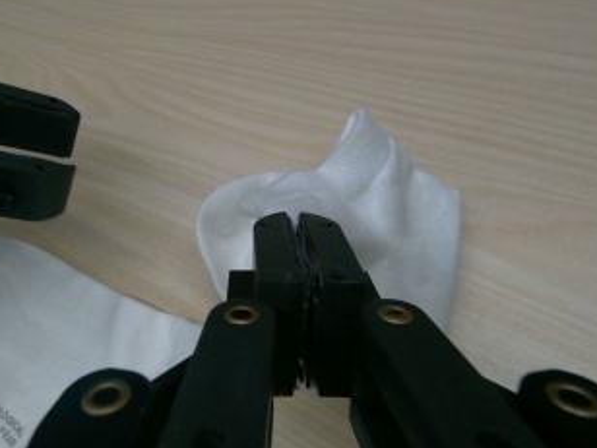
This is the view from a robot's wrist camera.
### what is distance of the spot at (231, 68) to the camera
The spot at (231, 68) has a depth from the camera of 25.2 cm.

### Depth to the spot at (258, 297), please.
The camera is separated from the spot at (258, 297) by 7.8 cm.

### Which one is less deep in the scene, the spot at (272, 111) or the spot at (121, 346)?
Looking at the spot at (272, 111) and the spot at (121, 346), the camera sits closer to the spot at (121, 346).

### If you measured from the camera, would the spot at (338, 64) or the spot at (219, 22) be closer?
Weighing the spot at (338, 64) against the spot at (219, 22) for camera distance, the nearer is the spot at (338, 64).

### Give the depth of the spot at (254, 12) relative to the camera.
In this image, the depth of the spot at (254, 12) is roughly 28.4 cm.

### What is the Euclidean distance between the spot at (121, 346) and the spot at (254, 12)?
The straight-line distance between the spot at (121, 346) and the spot at (254, 12) is 23.4 cm.

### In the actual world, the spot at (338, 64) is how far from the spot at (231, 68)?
The real-world distance between the spot at (338, 64) and the spot at (231, 68) is approximately 6.4 cm.

